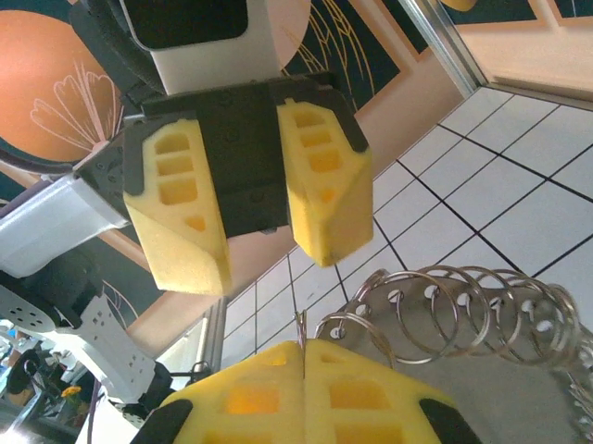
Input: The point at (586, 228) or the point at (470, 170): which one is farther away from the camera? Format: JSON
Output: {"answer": "point at (470, 170)"}
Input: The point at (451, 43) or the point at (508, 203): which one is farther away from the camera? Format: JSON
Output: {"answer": "point at (451, 43)"}
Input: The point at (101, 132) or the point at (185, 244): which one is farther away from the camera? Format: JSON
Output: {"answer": "point at (101, 132)"}
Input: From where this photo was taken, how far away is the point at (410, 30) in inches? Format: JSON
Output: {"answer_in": 26.6}
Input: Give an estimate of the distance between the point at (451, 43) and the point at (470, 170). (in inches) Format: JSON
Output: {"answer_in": 11.2}
